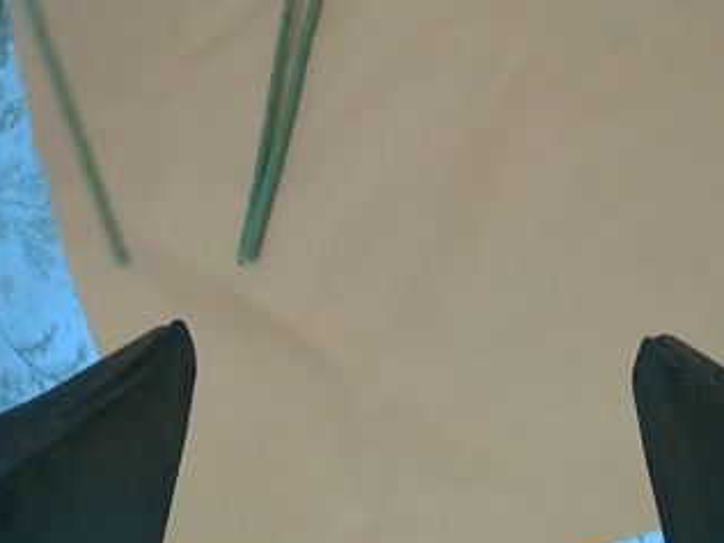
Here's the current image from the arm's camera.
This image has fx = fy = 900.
Quick one: depth of the spot at column 498, row 381, in centimeters? Answer: I'd say 35 centimeters.
So how far away from us is the spot at column 429, row 179 in this picture, in centimeters? Answer: Roughly 36 centimeters.
Find the distance between the spot at column 40, row 473 and the camera. I need it in centimeters. Answer: I'd estimate 9 centimeters.
distance from the spot at column 14, row 85 to the spot at column 498, row 381, in centimeters? Answer: It's about 37 centimeters.
